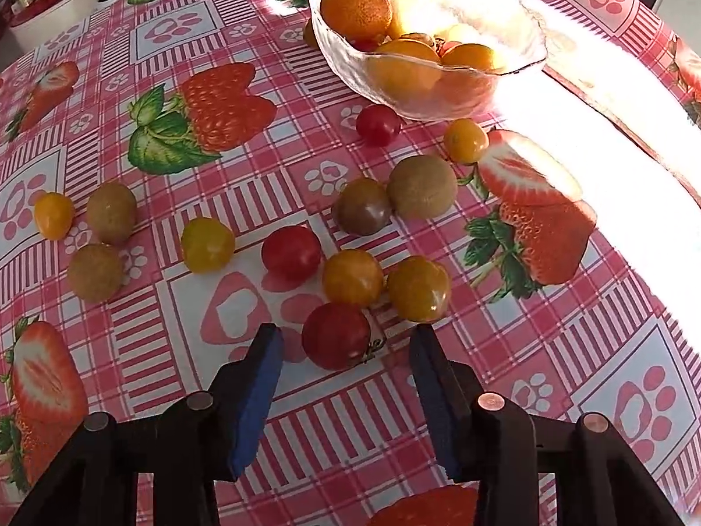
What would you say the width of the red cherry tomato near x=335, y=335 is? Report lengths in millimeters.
Best guess: 23 mm.

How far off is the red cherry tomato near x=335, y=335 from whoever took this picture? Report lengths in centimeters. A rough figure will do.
Around 11 cm.

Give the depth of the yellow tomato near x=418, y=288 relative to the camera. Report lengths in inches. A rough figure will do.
5 in.

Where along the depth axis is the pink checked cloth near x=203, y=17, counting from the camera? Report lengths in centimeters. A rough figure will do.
Its depth is about 23 cm.

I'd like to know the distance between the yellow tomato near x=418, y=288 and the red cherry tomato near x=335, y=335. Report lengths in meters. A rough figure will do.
0.03 m or so.

